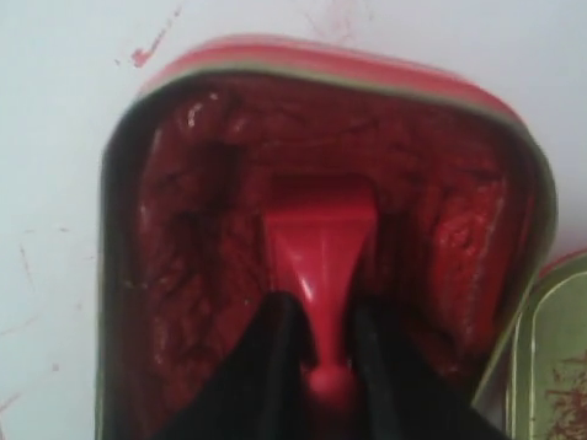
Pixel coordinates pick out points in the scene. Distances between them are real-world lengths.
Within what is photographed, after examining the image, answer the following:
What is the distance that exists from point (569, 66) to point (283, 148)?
8.3 centimetres

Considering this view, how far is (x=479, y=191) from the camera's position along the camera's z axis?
0.431 ft

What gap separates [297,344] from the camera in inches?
4.17

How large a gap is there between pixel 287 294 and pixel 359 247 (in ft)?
0.053

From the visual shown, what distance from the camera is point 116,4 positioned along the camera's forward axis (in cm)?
16.0

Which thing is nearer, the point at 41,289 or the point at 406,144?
the point at 406,144

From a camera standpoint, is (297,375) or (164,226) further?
(164,226)

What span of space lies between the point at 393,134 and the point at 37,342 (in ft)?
0.390

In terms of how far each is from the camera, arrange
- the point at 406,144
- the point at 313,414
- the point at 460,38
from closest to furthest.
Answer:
the point at 313,414
the point at 406,144
the point at 460,38

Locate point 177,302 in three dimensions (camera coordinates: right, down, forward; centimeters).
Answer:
(-2.6, 1.9, 13.8)

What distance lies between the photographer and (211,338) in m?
0.141

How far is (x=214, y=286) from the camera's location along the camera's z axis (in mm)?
139

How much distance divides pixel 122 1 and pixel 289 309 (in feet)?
0.324

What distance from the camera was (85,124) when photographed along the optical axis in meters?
0.166

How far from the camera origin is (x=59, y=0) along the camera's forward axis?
6.34 inches

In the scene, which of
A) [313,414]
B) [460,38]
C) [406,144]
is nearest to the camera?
[313,414]

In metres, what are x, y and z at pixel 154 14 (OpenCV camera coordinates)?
(-0.036, -0.054, 0.160)

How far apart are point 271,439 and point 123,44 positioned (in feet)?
0.387

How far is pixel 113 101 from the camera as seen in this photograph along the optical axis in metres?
0.165

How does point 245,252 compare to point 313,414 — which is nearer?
point 313,414

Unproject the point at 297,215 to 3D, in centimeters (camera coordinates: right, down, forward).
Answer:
(0.1, -0.1, 11.3)

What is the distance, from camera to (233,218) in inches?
5.33

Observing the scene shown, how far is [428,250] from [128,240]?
6.7 cm
